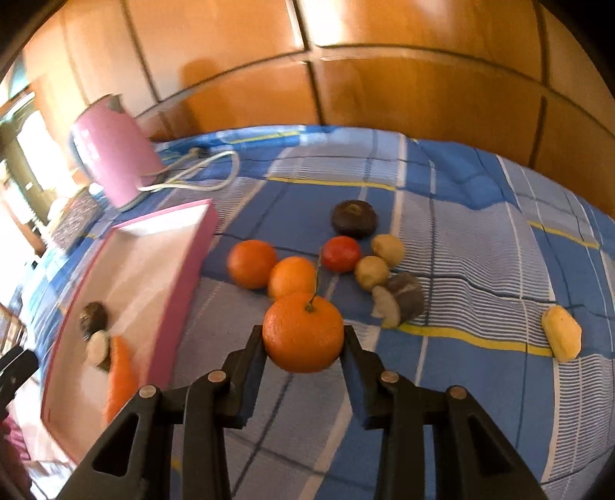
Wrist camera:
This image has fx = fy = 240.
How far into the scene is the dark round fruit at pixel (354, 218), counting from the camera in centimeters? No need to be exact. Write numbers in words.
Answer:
twenty centimetres
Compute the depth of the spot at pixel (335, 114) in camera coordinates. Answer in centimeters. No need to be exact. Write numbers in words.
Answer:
thirty-four centimetres
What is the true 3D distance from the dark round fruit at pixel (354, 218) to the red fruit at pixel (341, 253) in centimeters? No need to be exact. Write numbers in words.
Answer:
four centimetres
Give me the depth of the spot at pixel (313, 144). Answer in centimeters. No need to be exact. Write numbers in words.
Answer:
thirty-four centimetres
